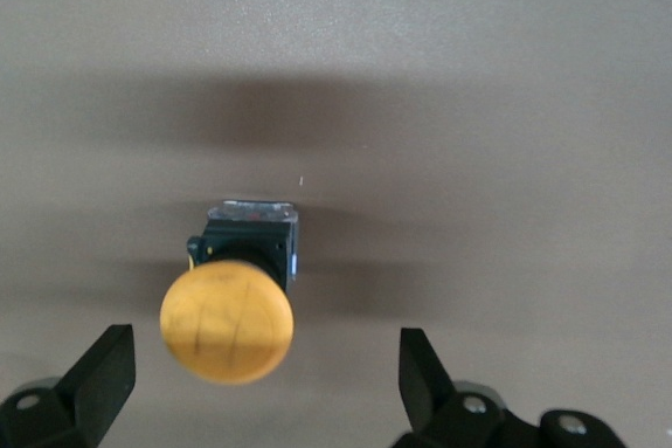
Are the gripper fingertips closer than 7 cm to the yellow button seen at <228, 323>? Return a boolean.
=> true
